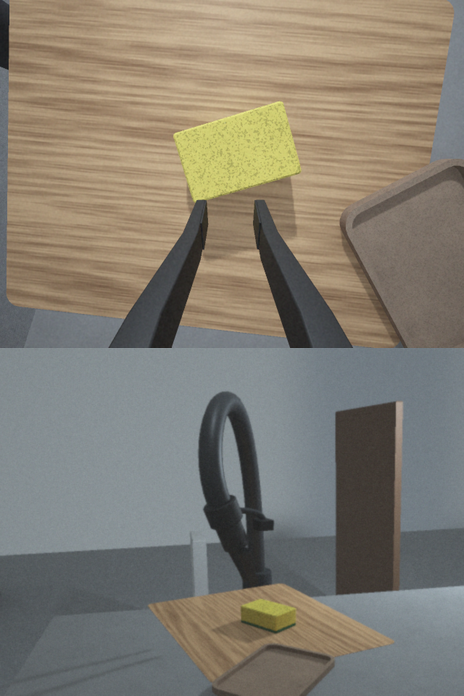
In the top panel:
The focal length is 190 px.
From the camera, how far is the tray located at <415, 252>?
a: 21.3 cm
b: 14.9 cm

a

From the camera, how far is the sponge located at <238, 152>?
a: 8.5 cm
b: 17.5 cm
c: 4.1 cm
d: 36.1 cm

b

From the camera, how far is the spot at <424, 3>?
a: 78.1 cm
b: 49.5 cm
c: 19.9 cm
d: 31.4 cm

c

From the camera, how far is the spot at <432, 27>?
a: 11.3 cm
b: 35.3 cm
c: 20.0 cm
d: 6.4 cm

c

From the camera, how far is the spot at <24, 287>?
a: 23.5 cm
b: 48.2 cm

a

From the camera, how far is the spot at <436, 172>?
a: 5.4 cm
b: 19.8 cm
c: 10.3 cm

b

What's the range from the camera to the spot at <229, 33>?
a: 20.7 cm
b: 33.9 cm

a

Camera distance of the spot at <132, 82>?
a: 40.7 cm
b: 21.4 cm

b

